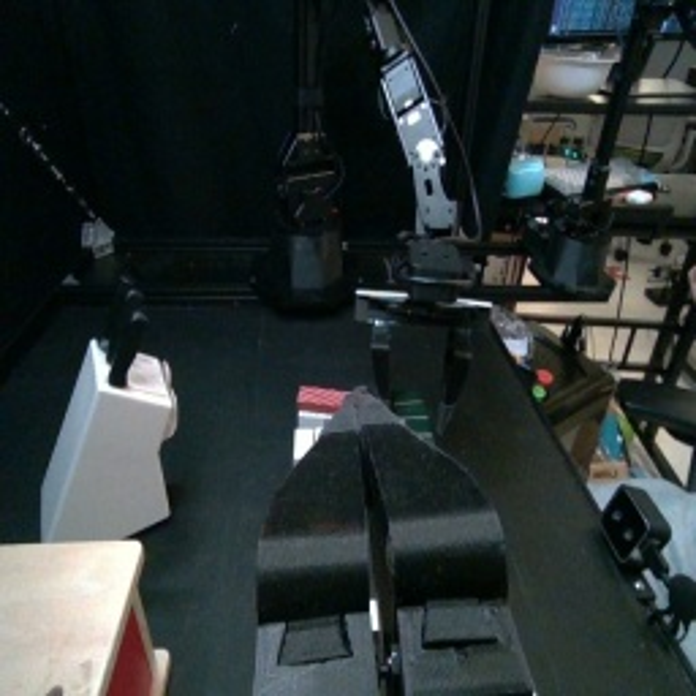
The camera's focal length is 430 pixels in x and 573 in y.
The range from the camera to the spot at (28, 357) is 61 centimetres.
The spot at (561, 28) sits 101 centimetres from the camera.
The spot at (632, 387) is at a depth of 63 centimetres.
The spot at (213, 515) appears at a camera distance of 44 centimetres.
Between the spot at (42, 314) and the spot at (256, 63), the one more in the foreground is the spot at (42, 314).
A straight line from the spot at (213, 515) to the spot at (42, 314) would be 44 centimetres long.
